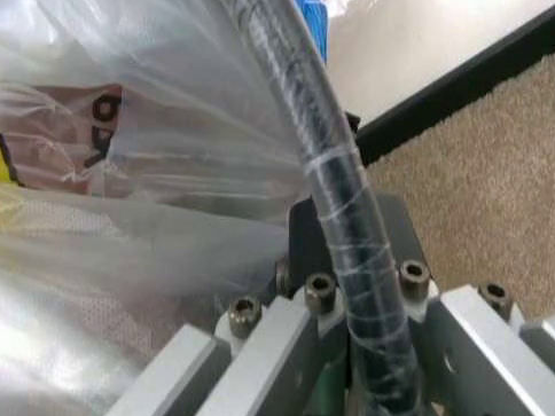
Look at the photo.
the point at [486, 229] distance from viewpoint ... 39.7 cm
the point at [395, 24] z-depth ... 40.7 cm
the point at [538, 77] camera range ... 42.2 cm
